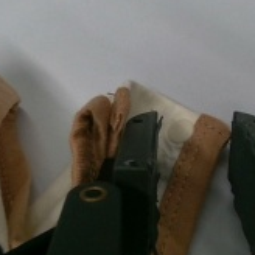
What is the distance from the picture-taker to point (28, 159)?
0.116 meters

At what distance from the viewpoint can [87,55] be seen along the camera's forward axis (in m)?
0.137

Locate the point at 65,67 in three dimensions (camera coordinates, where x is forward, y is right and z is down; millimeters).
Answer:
(137, -24, -24)

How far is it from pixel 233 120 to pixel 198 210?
3.1cm

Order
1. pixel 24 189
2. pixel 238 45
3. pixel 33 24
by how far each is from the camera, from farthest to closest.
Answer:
pixel 33 24
pixel 238 45
pixel 24 189

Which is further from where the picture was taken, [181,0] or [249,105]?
[181,0]

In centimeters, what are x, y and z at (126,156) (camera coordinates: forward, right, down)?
(7.6, 0.0, 0.6)

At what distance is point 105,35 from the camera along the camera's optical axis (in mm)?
140

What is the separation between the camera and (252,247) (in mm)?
73

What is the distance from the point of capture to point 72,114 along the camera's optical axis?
0.127 meters

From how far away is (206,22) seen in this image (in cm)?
13.4

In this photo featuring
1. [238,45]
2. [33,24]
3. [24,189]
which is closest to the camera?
[24,189]

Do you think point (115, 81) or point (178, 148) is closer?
point (178, 148)

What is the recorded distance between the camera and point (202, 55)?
0.128 meters

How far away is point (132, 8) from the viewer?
144 millimetres

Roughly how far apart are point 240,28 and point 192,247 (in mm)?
85

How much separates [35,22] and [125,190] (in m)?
0.106

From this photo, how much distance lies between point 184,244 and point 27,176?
0.050 m

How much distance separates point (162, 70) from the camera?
12.8 cm

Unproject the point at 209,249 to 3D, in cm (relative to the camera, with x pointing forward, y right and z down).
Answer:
(9.9, 2.4, 3.6)

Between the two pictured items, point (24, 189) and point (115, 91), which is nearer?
point (24, 189)

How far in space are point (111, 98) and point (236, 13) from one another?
64mm

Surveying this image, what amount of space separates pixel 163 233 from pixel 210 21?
86mm
